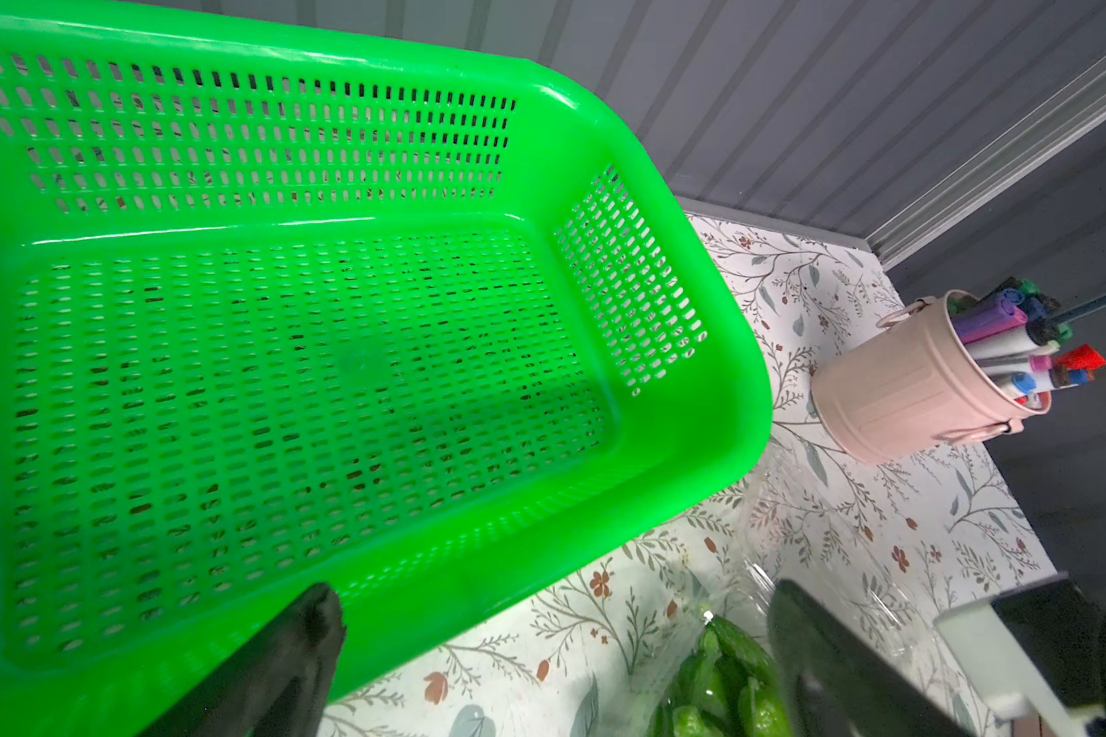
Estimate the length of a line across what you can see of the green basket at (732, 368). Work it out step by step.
Real size ~ 27.2 cm
Opposite edges: (345, 34), (345, 693)
Apparent size = 693 - 34 = 659 px
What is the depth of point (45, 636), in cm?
16.3
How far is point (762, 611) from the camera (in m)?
0.281
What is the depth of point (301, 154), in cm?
25.2
